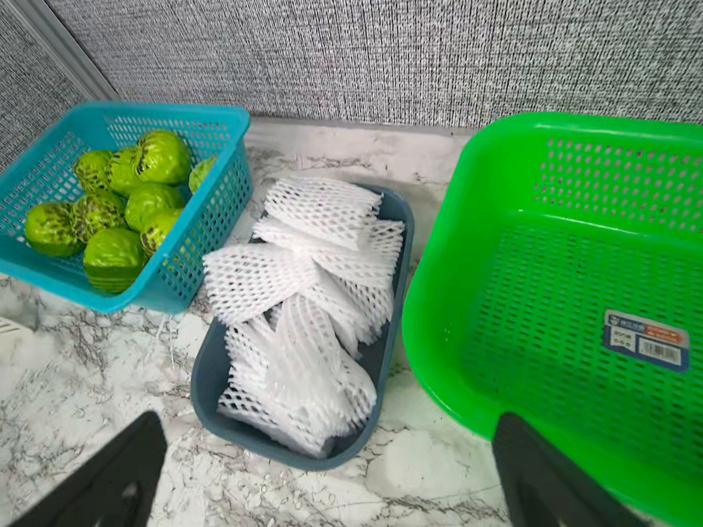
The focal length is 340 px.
The arm brings its fingertips to the green basket located at (647, 128) by translating the gripper 25.4 cm to the right, 4.3 cm up and 22.5 cm forward.
